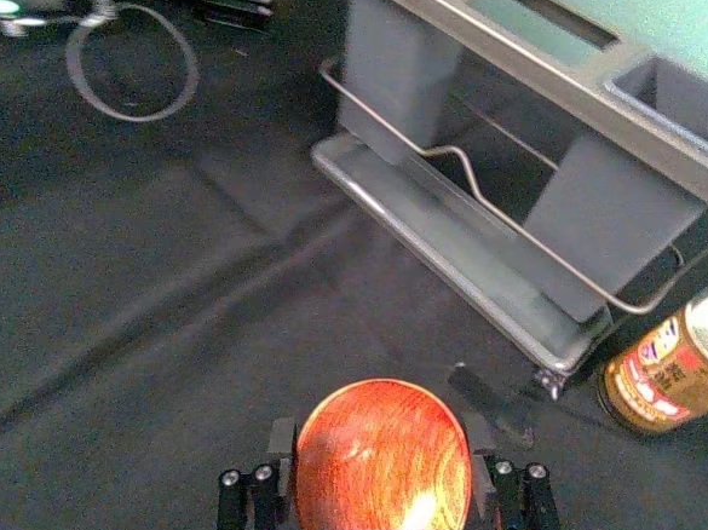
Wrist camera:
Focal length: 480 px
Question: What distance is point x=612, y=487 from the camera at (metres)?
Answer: 0.265

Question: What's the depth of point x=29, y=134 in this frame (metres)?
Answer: 0.351

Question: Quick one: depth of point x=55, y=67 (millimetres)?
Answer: 390

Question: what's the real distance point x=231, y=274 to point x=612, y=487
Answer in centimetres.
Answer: 25.6

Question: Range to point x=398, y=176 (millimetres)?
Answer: 362

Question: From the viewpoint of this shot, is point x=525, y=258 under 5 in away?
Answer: no

